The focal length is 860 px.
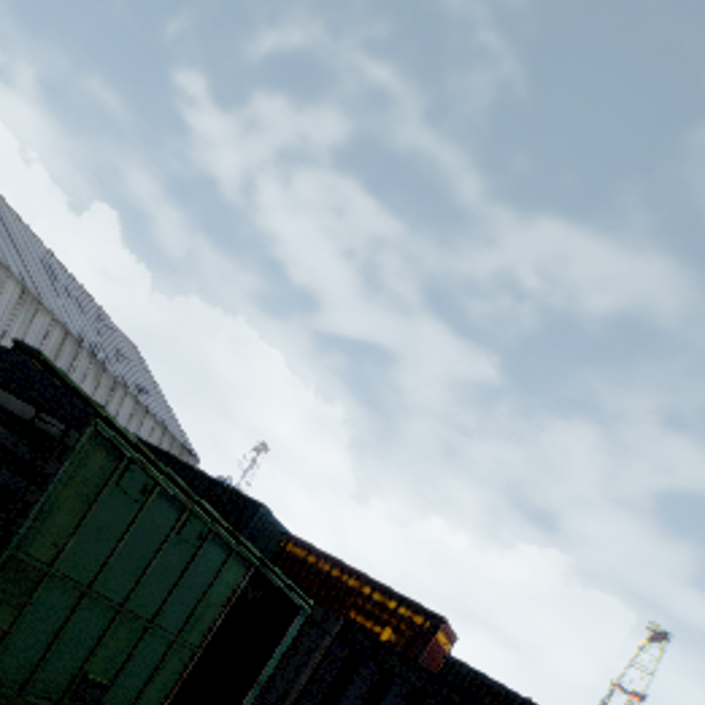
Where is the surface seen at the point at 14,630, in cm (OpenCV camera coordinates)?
(-373, 307, 873)

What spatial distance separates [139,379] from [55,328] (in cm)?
1457

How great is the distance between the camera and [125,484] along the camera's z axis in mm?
9613

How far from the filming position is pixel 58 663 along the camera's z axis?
9.65 meters

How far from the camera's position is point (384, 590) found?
2590 cm

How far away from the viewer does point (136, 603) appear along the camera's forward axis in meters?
10.7

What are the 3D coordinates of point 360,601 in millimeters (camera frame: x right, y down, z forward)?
(144, 7609, 25895)

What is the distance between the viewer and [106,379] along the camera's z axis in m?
51.3

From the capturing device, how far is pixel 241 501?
2565 cm

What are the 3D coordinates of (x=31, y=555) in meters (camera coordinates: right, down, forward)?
(-3.47, 2.18, 8.65)

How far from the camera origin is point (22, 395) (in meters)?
9.33

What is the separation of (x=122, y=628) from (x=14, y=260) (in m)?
38.5

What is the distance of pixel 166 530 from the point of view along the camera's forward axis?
10710 mm

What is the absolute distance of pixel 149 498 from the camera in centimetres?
1010
